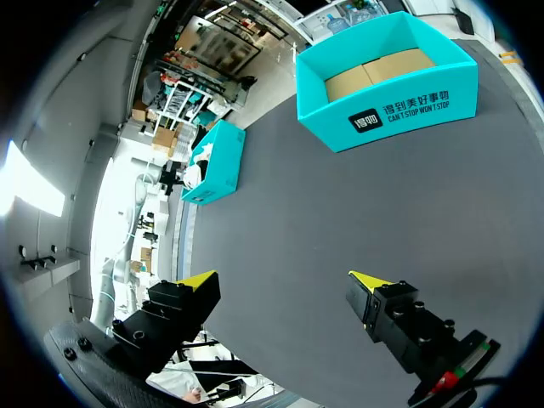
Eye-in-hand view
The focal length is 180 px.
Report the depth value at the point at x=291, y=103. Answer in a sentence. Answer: The point at x=291, y=103 sits about 571 mm away.
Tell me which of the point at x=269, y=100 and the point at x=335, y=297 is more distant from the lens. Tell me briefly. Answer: Looks like the point at x=269, y=100.
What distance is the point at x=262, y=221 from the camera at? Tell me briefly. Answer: 535 mm.
